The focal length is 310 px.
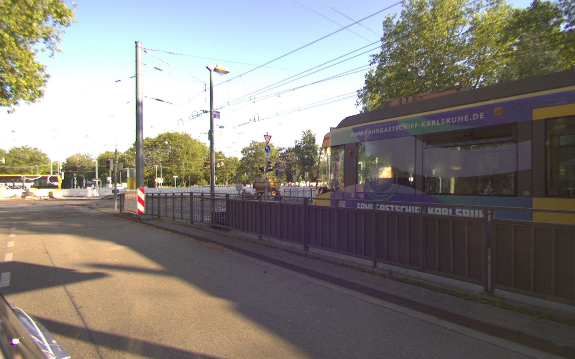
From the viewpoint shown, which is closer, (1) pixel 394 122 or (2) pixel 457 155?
(2) pixel 457 155

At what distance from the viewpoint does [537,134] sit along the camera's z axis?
5.18 metres

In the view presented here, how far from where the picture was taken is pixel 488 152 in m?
5.66

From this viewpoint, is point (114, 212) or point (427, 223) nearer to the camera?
point (427, 223)

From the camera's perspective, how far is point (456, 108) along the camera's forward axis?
6.07 metres

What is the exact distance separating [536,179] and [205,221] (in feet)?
27.2

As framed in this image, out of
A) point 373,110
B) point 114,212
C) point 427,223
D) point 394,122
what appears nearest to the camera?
point 427,223

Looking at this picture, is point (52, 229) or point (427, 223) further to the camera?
point (52, 229)

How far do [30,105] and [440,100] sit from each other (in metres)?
22.1

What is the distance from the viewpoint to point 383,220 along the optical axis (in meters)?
4.30

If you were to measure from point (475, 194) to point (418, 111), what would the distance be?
83.1 inches

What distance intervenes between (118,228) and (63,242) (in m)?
2.20

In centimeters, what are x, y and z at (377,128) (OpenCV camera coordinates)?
(215, -119, 739)

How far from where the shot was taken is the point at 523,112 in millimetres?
5259

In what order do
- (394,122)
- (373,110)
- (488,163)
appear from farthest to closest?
1. (373,110)
2. (394,122)
3. (488,163)

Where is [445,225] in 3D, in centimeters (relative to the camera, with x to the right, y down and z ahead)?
(186, 53, 365)

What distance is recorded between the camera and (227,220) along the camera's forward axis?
300 inches

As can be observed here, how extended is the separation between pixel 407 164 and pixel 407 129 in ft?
2.43

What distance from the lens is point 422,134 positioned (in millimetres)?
6590

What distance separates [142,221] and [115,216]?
3268 millimetres

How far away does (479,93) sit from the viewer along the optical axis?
234 inches

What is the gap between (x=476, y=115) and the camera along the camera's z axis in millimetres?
5794

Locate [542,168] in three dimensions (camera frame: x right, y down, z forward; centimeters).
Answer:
(413, -17, 504)
